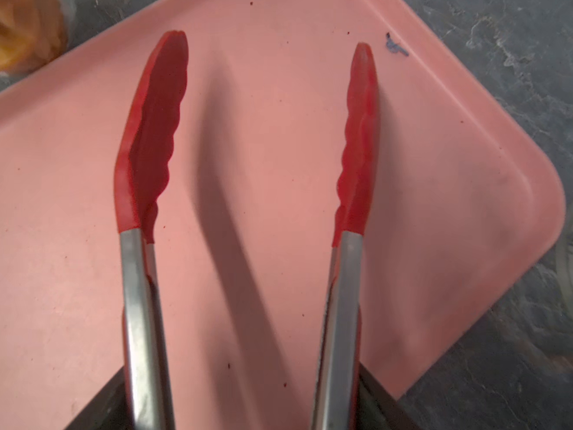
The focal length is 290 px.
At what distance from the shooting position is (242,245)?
0.476 feet

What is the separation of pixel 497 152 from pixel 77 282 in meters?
0.23

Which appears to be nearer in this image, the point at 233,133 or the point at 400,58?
the point at 233,133

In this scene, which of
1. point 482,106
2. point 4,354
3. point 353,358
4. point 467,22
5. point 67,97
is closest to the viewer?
point 353,358

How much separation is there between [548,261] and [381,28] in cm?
15.3

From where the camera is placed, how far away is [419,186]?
6.70 inches

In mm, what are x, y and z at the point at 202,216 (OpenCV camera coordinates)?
(-44, 1, 144)

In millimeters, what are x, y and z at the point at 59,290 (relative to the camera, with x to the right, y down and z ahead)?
(-109, 34, 124)

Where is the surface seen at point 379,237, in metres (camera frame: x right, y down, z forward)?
(0.046, 0.011, 0.159)

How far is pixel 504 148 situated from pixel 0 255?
26.9 centimetres

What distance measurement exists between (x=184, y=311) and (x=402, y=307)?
0.349 feet

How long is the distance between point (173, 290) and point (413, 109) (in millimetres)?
162

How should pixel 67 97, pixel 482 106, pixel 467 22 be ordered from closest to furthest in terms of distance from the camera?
pixel 67 97
pixel 482 106
pixel 467 22

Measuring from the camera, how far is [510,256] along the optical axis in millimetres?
168

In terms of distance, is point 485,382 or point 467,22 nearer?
point 485,382

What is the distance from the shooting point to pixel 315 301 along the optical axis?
146 mm

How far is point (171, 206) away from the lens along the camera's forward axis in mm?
142

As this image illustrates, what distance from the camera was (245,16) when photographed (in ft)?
0.57

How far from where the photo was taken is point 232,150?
0.508 ft

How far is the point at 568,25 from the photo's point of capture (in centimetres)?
21.9

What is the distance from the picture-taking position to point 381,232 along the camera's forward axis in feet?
0.53

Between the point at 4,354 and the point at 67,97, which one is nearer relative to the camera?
the point at 4,354

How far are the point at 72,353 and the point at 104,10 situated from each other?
0.18 meters
